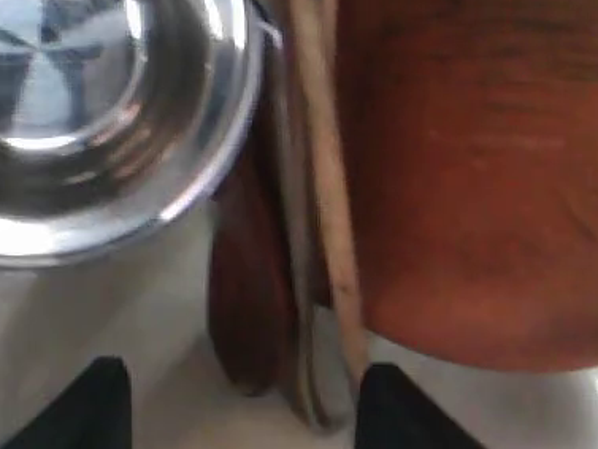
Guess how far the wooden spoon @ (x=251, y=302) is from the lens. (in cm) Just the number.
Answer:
19.3
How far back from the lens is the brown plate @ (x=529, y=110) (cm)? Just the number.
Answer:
14.4
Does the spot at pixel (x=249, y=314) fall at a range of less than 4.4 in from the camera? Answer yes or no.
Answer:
no
